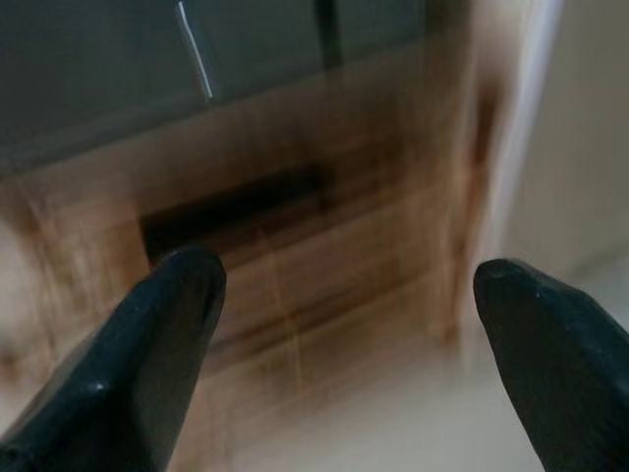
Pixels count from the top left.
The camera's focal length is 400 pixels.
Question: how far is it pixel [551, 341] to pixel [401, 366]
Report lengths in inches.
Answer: 32in.

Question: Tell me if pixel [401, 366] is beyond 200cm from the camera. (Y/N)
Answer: N.

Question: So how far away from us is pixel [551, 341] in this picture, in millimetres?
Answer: 71mm.

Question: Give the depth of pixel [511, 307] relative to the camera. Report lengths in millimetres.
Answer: 84mm.

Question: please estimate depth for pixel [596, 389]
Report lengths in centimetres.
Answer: 6cm.

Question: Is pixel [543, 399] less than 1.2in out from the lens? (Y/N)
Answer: N.

